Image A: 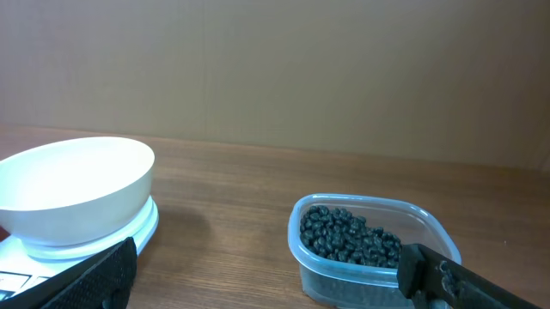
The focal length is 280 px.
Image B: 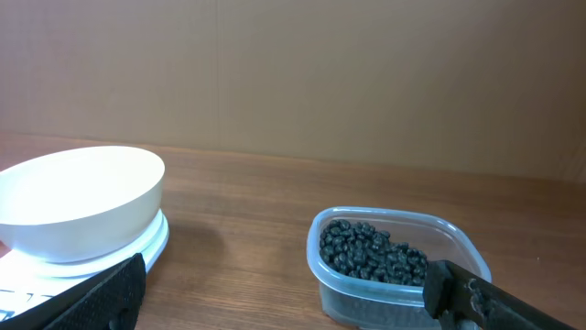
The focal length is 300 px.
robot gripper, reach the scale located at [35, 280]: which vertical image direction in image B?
Down.
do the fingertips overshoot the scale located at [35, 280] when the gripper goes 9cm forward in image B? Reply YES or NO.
NO.
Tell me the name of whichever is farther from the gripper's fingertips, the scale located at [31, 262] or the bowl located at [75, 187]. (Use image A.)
The bowl.
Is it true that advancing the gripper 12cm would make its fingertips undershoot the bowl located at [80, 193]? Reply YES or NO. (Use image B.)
YES.
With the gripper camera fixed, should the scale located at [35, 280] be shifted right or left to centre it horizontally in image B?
Right.
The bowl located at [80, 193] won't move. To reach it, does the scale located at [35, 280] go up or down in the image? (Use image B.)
Up.
